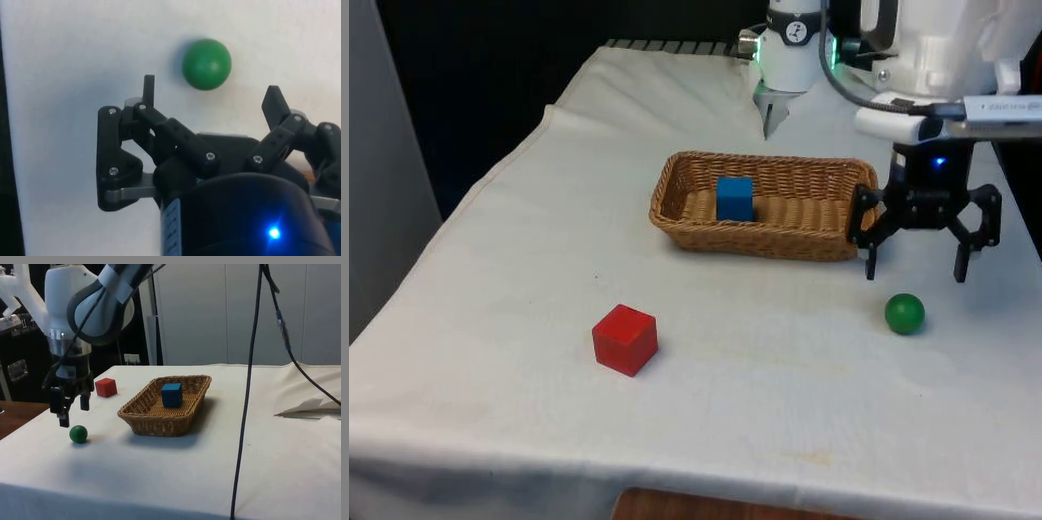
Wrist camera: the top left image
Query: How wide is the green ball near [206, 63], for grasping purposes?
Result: about 4.2cm
